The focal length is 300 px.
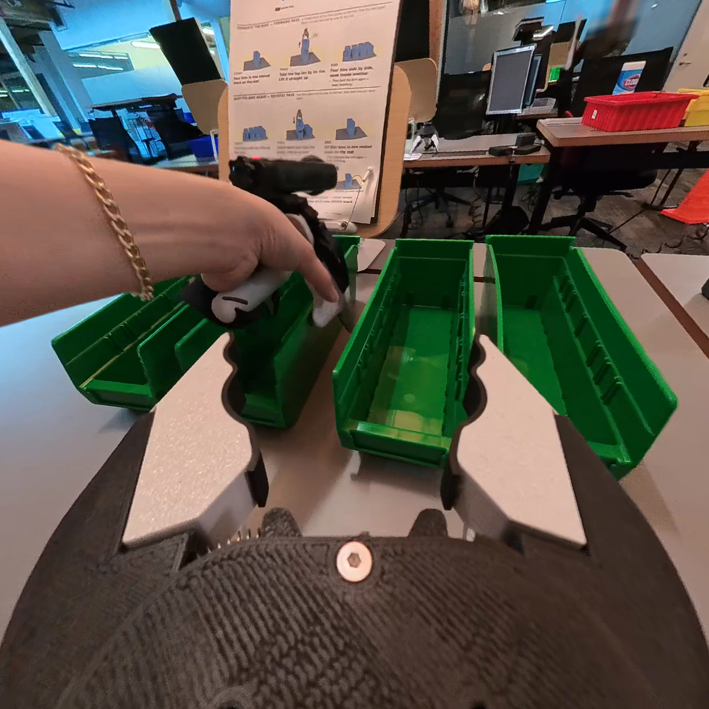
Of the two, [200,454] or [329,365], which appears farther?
[329,365]

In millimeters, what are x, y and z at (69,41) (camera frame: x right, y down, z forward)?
(-4339, -4760, 4530)

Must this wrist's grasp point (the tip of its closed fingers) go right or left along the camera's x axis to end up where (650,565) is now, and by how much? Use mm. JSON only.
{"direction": "right", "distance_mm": 53}

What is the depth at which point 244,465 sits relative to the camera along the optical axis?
0.069m

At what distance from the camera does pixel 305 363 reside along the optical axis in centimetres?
32.0

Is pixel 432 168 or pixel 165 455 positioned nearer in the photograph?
pixel 165 455

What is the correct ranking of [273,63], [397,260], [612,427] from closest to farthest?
[612,427] < [397,260] < [273,63]

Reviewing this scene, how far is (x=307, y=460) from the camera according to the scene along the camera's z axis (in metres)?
0.286

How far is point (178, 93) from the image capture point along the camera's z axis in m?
4.363

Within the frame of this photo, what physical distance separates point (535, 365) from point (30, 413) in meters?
0.611

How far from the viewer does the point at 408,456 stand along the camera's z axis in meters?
0.249

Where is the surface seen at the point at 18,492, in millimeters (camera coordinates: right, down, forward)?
(-320, 131, 283)

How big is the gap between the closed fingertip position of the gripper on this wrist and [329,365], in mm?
236

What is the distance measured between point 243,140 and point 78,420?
499 millimetres

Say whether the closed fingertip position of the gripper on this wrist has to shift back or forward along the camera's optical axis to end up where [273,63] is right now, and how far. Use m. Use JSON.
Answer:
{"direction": "forward", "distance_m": 0.323}

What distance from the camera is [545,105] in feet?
9.574

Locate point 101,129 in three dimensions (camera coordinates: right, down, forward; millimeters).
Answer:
(-2844, -2528, 3347)

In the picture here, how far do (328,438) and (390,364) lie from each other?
12.6cm

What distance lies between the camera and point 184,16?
4.797 m

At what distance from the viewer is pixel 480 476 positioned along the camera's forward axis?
0.068m

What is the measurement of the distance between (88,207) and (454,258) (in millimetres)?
386

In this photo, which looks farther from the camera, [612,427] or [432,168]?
[432,168]

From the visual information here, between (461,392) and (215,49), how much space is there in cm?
662.5

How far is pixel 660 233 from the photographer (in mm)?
2247

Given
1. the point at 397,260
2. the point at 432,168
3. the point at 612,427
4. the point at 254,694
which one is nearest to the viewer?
the point at 254,694

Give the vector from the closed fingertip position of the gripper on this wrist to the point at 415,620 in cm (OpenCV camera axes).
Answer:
(0.9, 5.3, -10.9)

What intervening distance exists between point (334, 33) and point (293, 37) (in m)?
0.068
